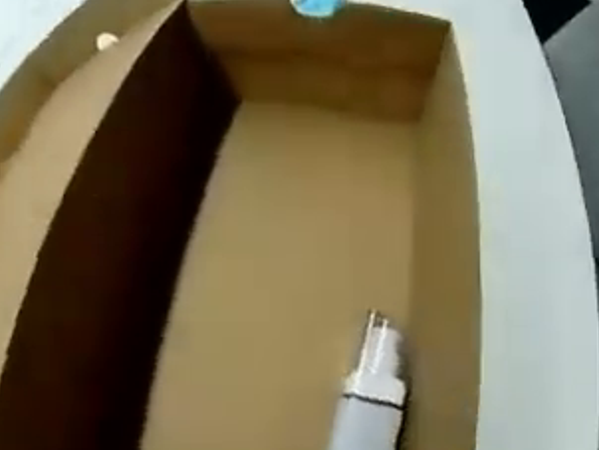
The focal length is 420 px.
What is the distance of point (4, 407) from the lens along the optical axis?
4.17 inches

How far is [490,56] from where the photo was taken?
333 mm

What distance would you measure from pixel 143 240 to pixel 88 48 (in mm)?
161

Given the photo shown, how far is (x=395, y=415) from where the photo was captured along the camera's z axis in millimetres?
160

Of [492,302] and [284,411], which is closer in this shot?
[284,411]

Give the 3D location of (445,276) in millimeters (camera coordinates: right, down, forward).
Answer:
(60, 20, 166)

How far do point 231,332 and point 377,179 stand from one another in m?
0.13

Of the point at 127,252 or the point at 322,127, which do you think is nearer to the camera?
the point at 127,252

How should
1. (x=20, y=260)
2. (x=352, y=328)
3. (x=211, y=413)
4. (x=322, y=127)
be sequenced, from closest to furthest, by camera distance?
(x=20, y=260)
(x=211, y=413)
(x=352, y=328)
(x=322, y=127)

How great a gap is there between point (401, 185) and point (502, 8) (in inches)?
12.14

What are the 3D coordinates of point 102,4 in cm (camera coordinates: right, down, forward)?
(-12.6, -14.9, 22.6)

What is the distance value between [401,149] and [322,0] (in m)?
0.15

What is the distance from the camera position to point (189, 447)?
0.571 ft

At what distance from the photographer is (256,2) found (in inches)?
8.28

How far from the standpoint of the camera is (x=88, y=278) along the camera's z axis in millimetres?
158

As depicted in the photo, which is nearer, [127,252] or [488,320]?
[127,252]

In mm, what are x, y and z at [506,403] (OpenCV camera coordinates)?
(112, 92, 189)

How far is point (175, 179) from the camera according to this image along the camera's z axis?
0.766 ft

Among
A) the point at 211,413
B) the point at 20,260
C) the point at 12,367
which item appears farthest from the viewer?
the point at 211,413

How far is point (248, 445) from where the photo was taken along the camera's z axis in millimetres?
176

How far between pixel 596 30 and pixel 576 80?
0.195 feet

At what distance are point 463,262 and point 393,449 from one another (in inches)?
3.28

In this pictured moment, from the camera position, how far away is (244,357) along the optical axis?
0.646ft
